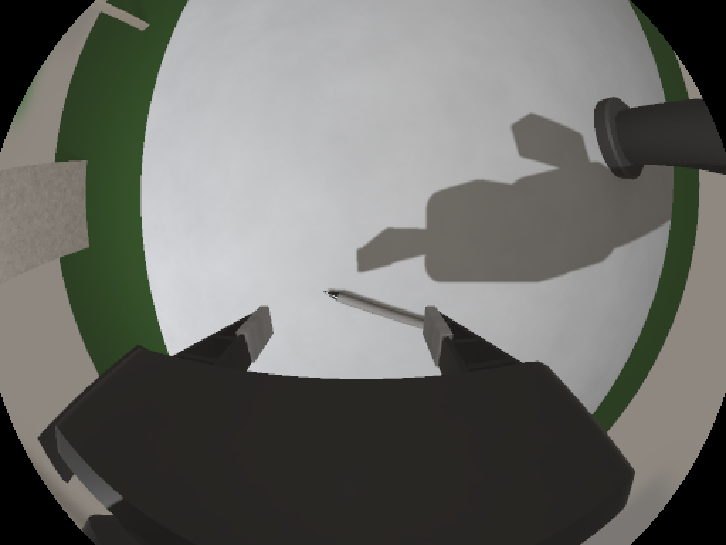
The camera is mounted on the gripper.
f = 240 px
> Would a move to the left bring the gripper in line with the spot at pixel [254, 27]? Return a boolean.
True
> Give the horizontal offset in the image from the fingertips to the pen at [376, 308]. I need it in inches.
Around 0.7 in to the right.
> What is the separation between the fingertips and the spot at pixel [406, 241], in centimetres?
My estimate: 8.3 cm.
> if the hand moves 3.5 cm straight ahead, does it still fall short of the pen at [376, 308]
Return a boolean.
True
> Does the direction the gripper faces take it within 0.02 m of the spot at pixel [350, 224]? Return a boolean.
False
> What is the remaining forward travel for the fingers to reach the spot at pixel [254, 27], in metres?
0.067 m.
